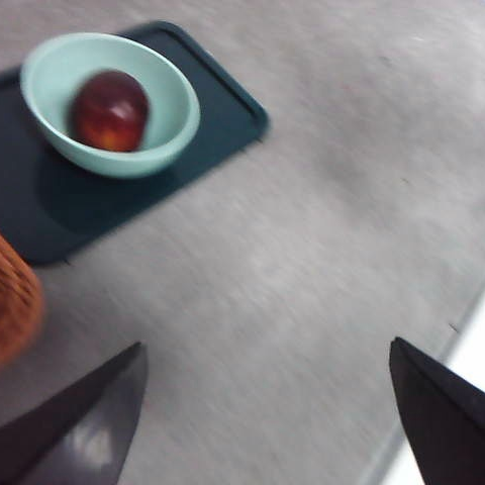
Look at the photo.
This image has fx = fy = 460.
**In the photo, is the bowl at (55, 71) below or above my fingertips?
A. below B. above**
B.

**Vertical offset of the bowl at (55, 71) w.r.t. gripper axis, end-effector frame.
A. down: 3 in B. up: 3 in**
B.

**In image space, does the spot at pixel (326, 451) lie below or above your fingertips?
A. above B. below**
B.

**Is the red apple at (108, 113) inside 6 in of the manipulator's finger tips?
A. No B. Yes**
A.

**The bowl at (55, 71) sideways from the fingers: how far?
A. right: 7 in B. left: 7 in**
B.

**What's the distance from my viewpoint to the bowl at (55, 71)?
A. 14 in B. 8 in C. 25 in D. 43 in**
A.

